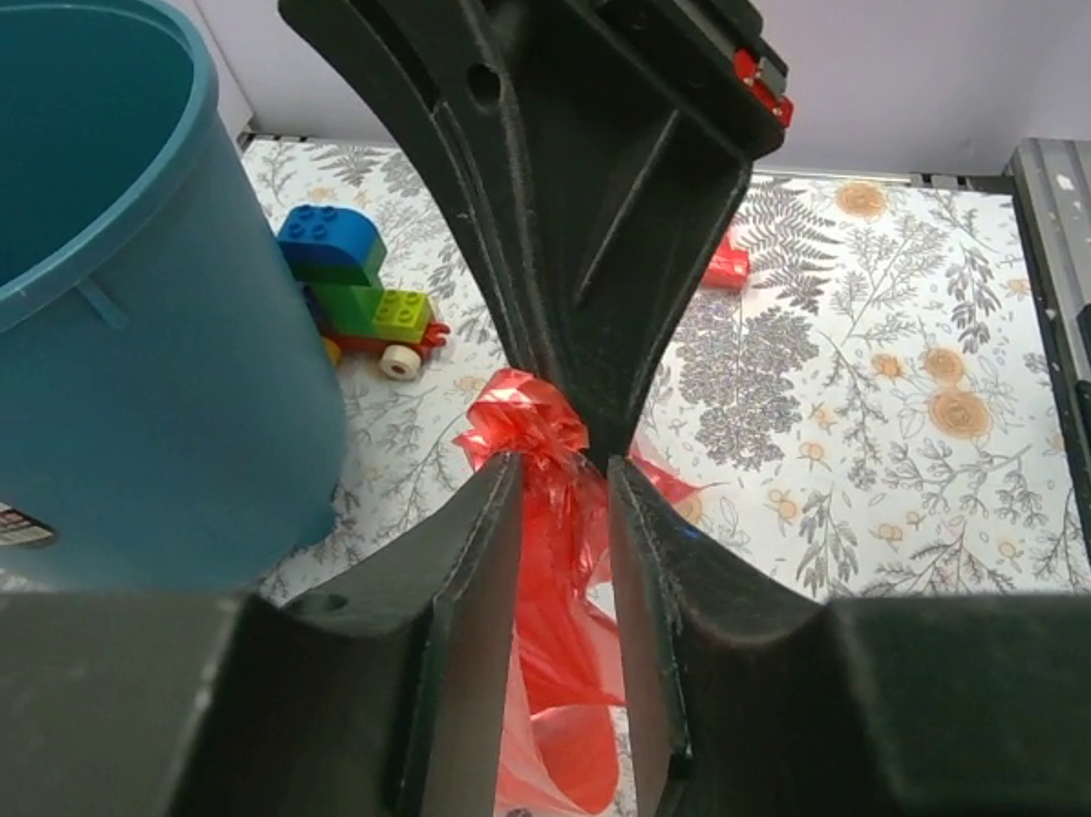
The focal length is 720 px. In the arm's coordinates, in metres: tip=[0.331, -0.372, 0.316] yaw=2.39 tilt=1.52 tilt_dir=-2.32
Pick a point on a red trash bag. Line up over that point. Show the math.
Red trash bag: at (554, 620)
Spot straight below the gripper: (607, 746)
Error right in the picture ≈ -0.004 m
Error up in the picture ≈ -0.022 m (as if seen from straight overhead; perspective puts the point's pixel above the landing spot)
Picture right, in the arm's axes = (cos(yaw), sin(yaw)) = (cos(2.39), sin(2.39)) = (-0.731, 0.683)
Picture up, in the arm's axes = (-sin(yaw), cos(yaw)) = (-0.683, -0.731)
Move = error right × picture right + error up × picture up = -0.004 × (-0.731, 0.683) + (-0.022) × (-0.683, -0.731) = (0.018, 0.013) m
Target = tip + move = (0.331, -0.372) + (0.018, 0.013) = (0.349, -0.359) m
Length of the move = √(0.018² + 0.013²) = 0.022 m
Lined up already (within 0.02 m)? 0.022 ≥ 0.02, so no
